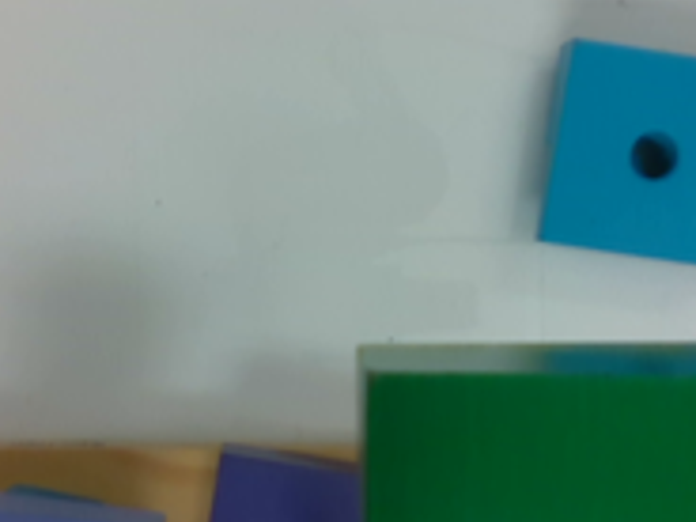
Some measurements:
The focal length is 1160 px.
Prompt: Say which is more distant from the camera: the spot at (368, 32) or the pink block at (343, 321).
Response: No pink block in view, so I can't say.

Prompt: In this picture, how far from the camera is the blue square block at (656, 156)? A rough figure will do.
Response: 40 cm

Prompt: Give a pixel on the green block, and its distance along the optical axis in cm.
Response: (542, 493), 11 cm

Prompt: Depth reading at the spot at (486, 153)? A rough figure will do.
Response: 42 cm

